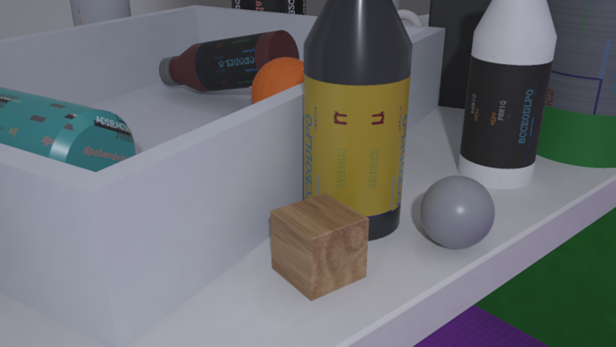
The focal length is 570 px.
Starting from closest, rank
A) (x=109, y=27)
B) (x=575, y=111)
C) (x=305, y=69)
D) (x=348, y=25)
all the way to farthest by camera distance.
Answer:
(x=348, y=25)
(x=305, y=69)
(x=575, y=111)
(x=109, y=27)

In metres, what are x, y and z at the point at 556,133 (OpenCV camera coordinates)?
(0.184, -0.030, 0.422)

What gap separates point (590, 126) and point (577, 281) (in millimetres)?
1082

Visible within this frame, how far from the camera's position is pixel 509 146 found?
37.2cm

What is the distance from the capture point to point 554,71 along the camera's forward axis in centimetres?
41.2

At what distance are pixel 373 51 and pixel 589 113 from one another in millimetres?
209

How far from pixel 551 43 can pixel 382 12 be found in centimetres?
13.2

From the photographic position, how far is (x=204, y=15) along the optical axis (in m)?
0.65

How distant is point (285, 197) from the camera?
1.096 feet

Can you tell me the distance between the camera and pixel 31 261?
25.1 centimetres

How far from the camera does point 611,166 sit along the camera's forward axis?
41.7 cm

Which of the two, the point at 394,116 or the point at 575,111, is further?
the point at 575,111

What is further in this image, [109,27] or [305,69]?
[109,27]

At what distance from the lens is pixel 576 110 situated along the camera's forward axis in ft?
1.34

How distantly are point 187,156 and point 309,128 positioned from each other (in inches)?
3.25

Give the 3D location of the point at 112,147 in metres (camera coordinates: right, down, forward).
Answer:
(-0.116, -0.015, 0.339)

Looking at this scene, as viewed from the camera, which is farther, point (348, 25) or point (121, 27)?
point (121, 27)

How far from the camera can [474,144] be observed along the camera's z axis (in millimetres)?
383

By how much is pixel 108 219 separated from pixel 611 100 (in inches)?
13.58

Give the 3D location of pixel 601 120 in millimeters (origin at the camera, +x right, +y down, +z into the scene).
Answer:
(208, -38, 403)

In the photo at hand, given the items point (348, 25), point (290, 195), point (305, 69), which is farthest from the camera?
point (290, 195)

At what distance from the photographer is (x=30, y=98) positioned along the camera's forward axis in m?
0.35

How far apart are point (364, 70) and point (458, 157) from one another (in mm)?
181
